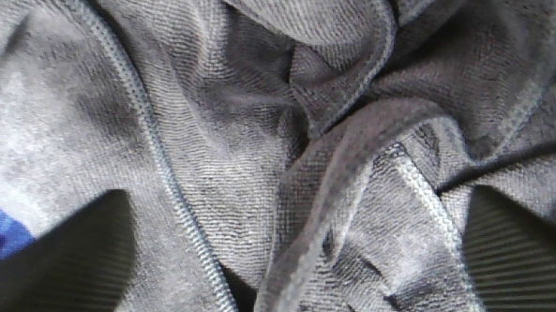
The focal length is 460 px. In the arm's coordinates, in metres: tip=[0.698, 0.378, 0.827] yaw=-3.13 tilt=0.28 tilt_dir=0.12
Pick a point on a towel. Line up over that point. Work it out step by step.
Towel: at (235, 82)
Where the gripper would land: (297, 221)
Error right in the picture ≈ -0.035 m
Error up in the picture ≈ 0.019 m
Picture right, in the arm's axes = (cos(yaw), sin(yaw)) = (cos(-3.13), sin(-3.13)) = (-1.000, -0.012)
Picture up, in the arm's axes = (-sin(yaw), cos(yaw)) = (0.012, -1.000)
Move = error right · picture right + error up · picture up = -0.035 · (-1.000, -0.012) + 0.019 · (0.012, -1.000) = (0.035, -0.019) m
Goal = tip + move = (0.698, 0.378) + (0.035, -0.019) = (0.733, 0.359) m
Length of the move = √(0.035² + (-0.019)²) = 0.040 m
Lined up to begin with (within 0.02 m)? 0.040 ≥ 0.02, so no
